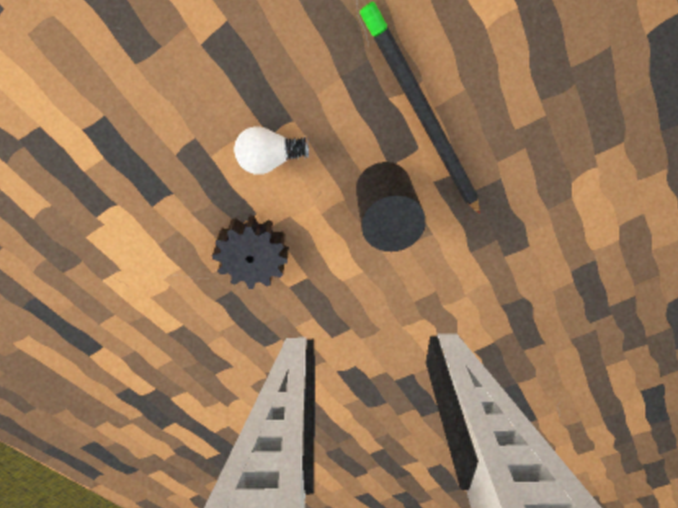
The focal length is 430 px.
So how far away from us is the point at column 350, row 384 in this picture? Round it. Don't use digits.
Thirty-six centimetres.
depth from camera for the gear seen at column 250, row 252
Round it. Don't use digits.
Twenty-seven centimetres.
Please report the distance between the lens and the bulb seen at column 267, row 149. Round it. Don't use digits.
Twenty-two centimetres.
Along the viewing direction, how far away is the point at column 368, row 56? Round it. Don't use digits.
Twenty-two centimetres.
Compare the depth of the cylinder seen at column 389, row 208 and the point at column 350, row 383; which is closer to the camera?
The cylinder seen at column 389, row 208.
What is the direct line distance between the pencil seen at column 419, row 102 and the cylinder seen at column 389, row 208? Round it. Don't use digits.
Six centimetres.
